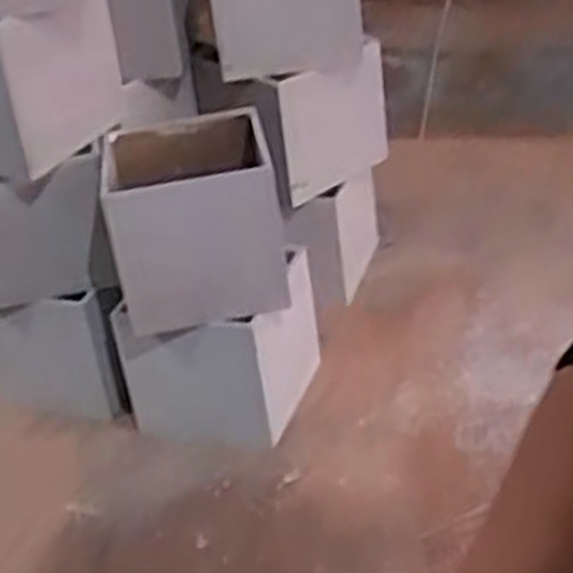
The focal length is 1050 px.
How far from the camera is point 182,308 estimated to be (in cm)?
70.9

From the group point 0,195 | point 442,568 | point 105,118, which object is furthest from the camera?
point 105,118

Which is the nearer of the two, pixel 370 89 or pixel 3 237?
pixel 3 237

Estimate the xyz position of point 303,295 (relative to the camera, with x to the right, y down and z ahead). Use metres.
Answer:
(0.013, 0.007, 0.793)

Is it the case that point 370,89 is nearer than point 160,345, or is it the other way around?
point 160,345

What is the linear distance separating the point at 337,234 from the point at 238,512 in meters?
0.264

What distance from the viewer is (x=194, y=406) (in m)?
0.813

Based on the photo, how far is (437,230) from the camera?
0.986 metres

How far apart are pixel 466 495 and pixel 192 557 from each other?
0.598 ft

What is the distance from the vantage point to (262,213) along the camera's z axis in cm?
68.5

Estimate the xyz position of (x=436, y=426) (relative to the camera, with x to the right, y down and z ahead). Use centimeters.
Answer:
(10.8, 10.1, 76.5)

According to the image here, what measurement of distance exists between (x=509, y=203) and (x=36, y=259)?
483mm

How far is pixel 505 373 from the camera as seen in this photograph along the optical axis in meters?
0.806

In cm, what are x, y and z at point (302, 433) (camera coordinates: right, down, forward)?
(1.2, 10.7, 77.6)

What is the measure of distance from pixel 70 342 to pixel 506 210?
449 millimetres

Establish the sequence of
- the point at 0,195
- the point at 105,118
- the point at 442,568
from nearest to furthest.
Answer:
the point at 442,568
the point at 0,195
the point at 105,118

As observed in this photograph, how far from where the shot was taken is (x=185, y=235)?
0.686 metres

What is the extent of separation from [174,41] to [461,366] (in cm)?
33.7

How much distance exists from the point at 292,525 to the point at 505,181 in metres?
0.498

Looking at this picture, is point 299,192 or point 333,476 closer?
point 333,476

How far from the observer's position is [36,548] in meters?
0.711

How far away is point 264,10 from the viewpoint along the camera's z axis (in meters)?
0.766

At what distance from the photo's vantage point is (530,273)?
93.4 cm
